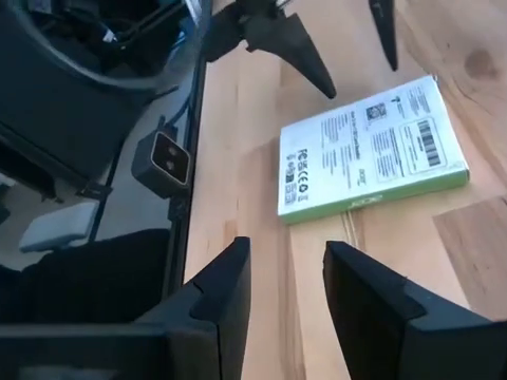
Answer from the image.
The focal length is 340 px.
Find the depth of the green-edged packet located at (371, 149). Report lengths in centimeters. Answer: About 22.6 centimeters
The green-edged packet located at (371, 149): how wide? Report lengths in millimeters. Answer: About 116 millimeters
